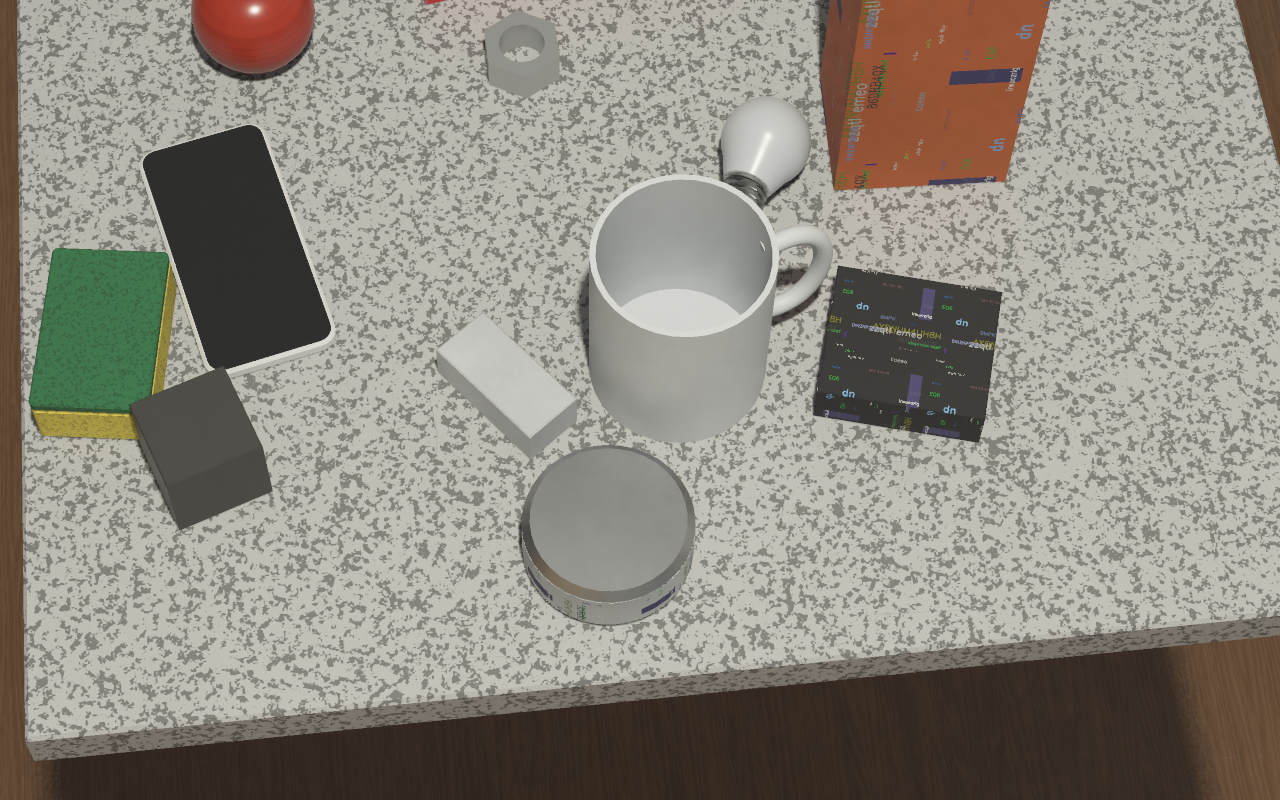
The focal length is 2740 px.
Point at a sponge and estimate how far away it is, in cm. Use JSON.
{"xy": [101, 340], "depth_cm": 137.1}
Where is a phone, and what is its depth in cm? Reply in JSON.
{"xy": [237, 251], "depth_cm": 142.8}
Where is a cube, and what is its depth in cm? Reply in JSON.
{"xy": [201, 447], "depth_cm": 132.7}
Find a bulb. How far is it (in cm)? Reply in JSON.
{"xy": [764, 146], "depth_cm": 142.4}
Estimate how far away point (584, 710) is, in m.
2.25
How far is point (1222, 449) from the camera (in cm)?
139.3
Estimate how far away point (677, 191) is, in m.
1.34
